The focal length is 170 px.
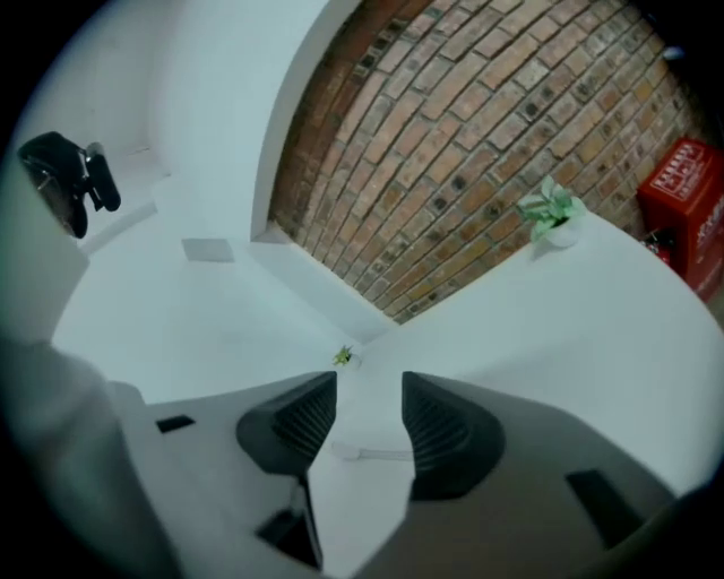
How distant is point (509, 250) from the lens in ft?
1.391

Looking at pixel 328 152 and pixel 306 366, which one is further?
pixel 306 366

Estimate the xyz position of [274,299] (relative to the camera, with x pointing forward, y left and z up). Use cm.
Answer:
(72.1, 42.9, -5.0)

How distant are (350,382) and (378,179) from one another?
25.58 inches

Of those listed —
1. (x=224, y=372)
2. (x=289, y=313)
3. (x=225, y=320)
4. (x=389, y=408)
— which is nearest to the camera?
(x=389, y=408)

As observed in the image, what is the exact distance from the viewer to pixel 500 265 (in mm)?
286

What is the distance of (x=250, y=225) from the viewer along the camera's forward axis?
57.8 centimetres

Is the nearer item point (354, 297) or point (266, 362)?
point (266, 362)

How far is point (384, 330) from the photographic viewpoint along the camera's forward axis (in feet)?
2.514

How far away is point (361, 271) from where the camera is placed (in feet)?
2.297

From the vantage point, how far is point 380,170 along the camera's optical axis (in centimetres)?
44.2

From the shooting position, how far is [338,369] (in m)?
0.713

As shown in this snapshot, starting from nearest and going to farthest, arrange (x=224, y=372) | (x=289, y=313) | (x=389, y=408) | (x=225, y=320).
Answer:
(x=389, y=408) < (x=224, y=372) < (x=225, y=320) < (x=289, y=313)

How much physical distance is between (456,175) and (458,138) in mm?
98

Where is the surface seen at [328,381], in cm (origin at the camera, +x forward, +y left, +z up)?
(9.5, 2.4, -5.7)

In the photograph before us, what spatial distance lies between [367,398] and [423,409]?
37.0 cm

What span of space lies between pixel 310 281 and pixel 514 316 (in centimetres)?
68.5

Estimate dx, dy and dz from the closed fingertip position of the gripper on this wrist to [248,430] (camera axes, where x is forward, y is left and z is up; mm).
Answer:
(-67, 32, 6)

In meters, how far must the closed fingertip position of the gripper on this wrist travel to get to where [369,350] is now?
0.503

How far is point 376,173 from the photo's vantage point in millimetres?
453

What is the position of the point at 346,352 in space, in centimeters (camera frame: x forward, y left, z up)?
(55.0, 7.3, -21.5)

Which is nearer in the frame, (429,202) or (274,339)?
(429,202)

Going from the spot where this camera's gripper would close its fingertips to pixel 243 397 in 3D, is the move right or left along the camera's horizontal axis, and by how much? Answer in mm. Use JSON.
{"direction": "left", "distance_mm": 45}

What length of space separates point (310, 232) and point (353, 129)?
1.367ft

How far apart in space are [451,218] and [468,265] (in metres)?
0.163

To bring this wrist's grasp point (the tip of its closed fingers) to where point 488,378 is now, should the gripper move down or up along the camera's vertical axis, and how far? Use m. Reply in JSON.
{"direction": "down", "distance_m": 0.063}

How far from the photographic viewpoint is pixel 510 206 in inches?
14.07
